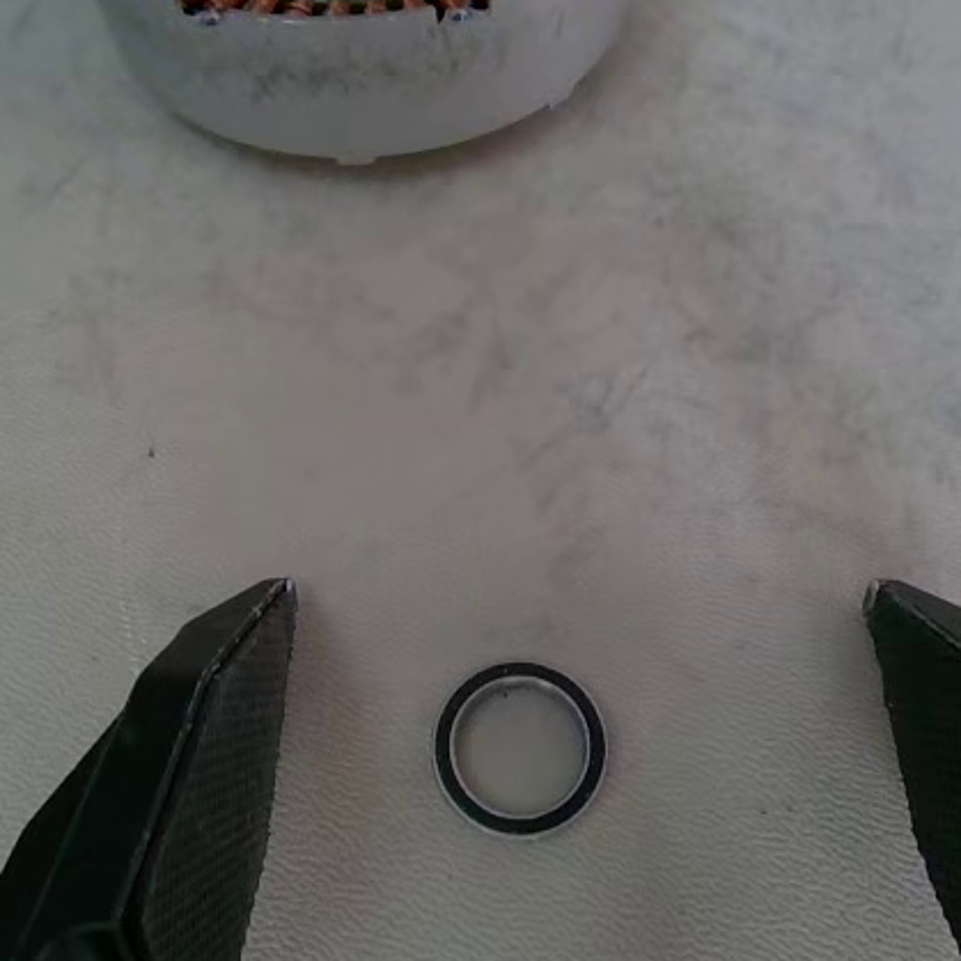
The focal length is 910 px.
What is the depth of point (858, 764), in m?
0.103
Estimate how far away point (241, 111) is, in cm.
12.7
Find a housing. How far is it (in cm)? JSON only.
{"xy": [361, 24], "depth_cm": 11.6}
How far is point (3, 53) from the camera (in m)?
0.150
